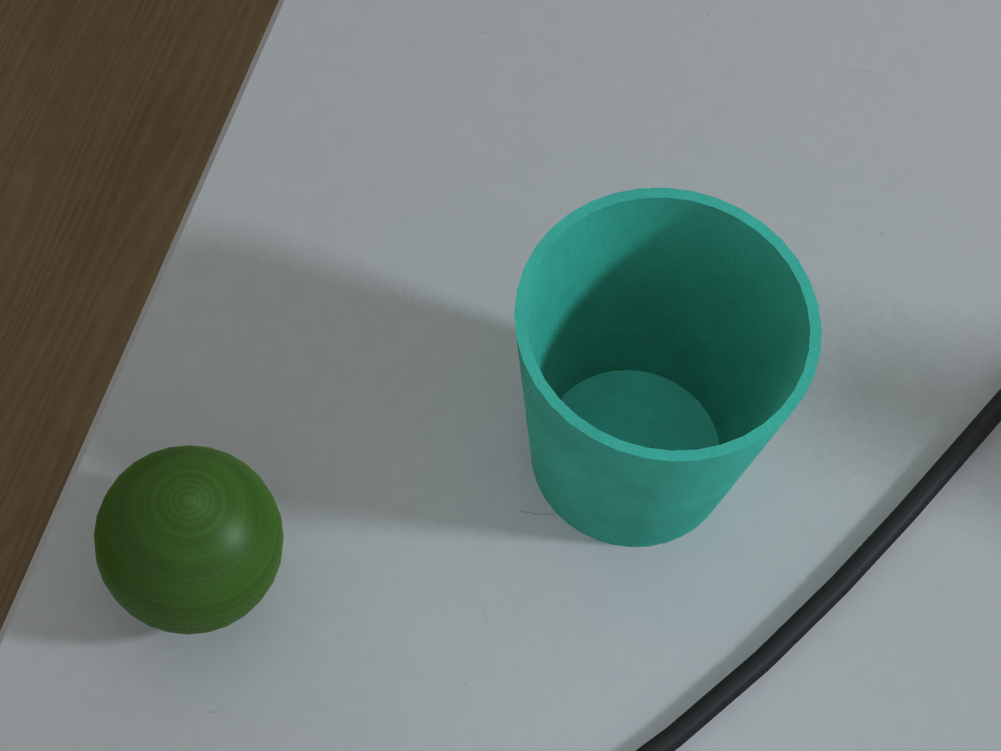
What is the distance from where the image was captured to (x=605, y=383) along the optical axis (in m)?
0.891

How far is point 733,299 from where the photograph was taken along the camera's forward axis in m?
0.853

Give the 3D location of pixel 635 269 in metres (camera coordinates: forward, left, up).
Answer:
(0.856, -0.036, 0.029)

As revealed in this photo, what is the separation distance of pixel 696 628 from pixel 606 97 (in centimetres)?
16.9

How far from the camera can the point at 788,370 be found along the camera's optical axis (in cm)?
83.1

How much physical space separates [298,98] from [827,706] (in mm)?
235

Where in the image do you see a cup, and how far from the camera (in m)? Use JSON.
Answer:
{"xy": [658, 358], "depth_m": 0.888}

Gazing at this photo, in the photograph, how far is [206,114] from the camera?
78.07 inches

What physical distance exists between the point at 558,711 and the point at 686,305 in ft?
0.378

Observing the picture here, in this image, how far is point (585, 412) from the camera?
886 mm

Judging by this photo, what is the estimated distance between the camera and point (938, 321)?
2.999 ft

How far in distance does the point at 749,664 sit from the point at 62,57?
122.0 cm

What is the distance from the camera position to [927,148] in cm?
94.1

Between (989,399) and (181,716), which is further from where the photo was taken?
(989,399)

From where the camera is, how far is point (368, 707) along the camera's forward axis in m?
0.846

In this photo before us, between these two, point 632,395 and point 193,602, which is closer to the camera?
point 193,602

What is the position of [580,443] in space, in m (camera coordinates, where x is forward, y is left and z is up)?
(0.807, -0.020, -0.017)

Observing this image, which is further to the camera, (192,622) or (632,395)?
(632,395)
